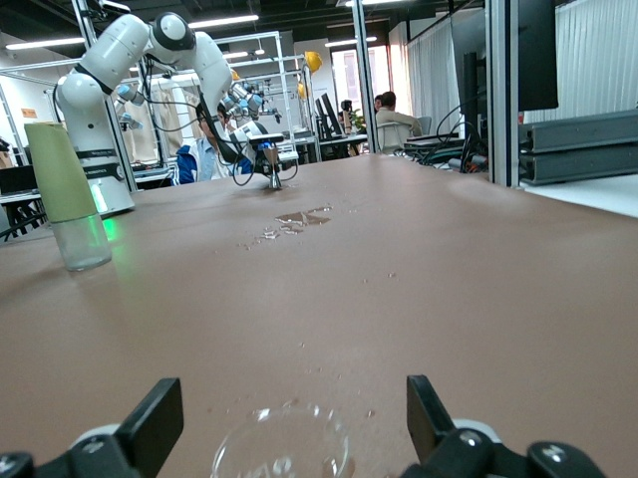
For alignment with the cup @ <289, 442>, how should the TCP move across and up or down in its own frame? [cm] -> Left by 0.7 cm; down by 6.3 cm.
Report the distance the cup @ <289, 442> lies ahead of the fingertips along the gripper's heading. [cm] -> 5.1 cm.
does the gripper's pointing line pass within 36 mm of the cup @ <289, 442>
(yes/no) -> No.
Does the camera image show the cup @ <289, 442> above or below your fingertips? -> Below.
